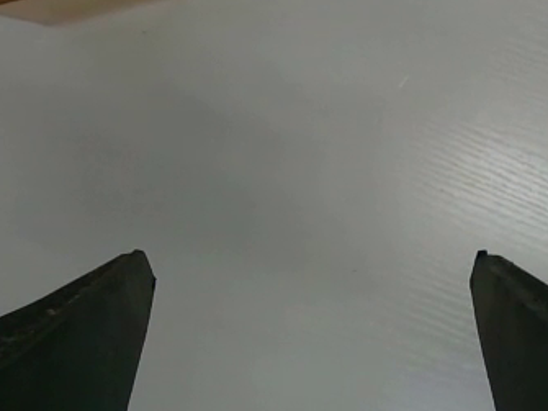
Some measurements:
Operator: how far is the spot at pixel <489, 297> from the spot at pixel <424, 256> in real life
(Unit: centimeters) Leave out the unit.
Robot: 18
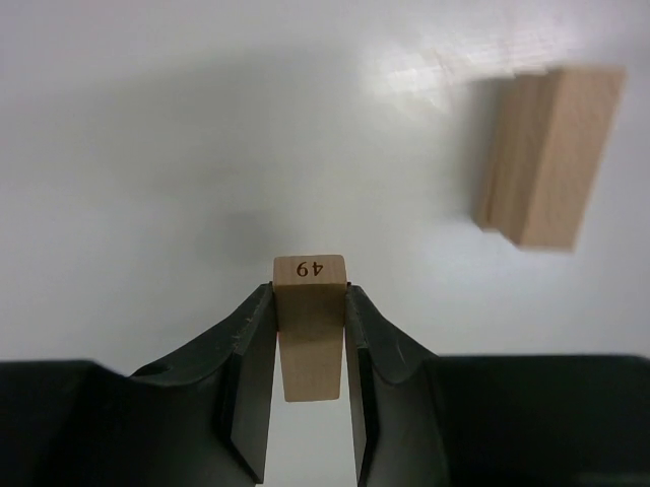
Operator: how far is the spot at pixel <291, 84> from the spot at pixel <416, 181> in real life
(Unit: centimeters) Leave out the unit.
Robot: 8
